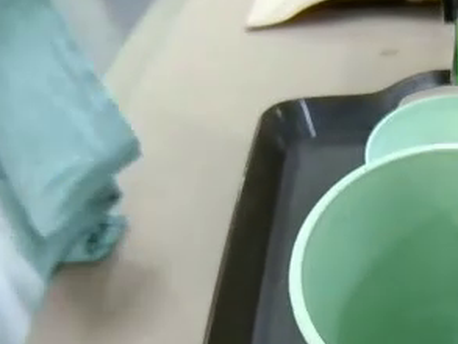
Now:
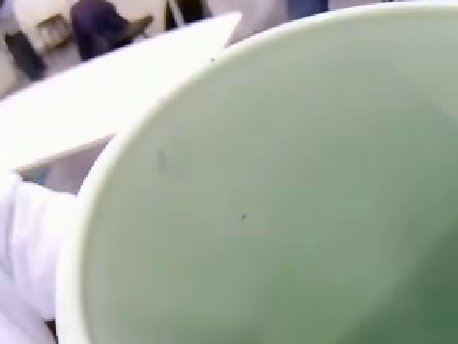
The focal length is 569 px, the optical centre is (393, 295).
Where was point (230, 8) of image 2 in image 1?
out of view
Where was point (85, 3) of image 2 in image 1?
out of view
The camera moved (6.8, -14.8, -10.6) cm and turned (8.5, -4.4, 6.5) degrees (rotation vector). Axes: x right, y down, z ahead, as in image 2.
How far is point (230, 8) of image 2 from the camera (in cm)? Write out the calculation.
Match in image 1: out of view, so can't triangulate
Depth ≈ 367.1 cm
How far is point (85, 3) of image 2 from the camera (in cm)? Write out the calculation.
Match in image 1: out of view, so can't triangulate
Depth ≈ 309.2 cm
